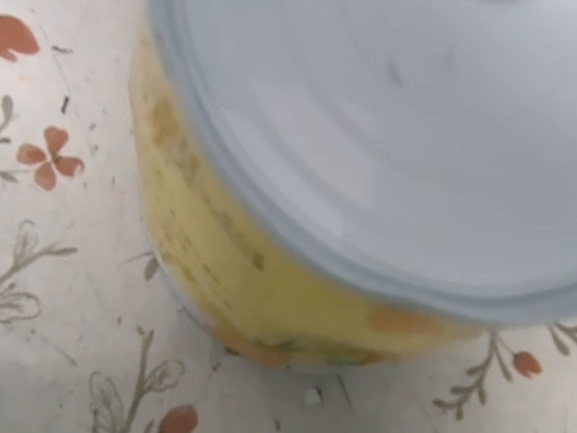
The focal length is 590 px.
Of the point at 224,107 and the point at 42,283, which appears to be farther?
the point at 42,283

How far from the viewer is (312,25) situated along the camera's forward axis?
0.07m

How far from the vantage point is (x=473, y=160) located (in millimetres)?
70

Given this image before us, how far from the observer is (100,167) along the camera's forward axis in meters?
0.12

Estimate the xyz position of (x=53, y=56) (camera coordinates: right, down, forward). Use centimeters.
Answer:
(-5.0, -3.1, 12.5)

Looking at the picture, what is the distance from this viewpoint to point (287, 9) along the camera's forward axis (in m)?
0.07

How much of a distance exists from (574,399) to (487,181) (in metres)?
0.08

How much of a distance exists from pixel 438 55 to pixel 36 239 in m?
0.08

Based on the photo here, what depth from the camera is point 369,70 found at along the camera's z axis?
0.230 feet

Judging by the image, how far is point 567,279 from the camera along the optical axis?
69mm

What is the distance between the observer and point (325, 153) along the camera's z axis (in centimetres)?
6.6

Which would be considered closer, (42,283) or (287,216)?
(287,216)

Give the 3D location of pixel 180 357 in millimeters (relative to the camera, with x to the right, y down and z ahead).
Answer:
(-22, 26, 113)

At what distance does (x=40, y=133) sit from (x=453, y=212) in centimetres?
8.7

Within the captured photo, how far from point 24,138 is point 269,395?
0.07 metres

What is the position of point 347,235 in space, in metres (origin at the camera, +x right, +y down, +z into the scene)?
(0.006, 0.002, 0.064)

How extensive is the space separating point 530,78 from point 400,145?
0.02 meters

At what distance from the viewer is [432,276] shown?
66 millimetres

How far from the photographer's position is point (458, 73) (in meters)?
0.07

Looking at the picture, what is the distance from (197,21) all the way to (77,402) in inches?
2.81
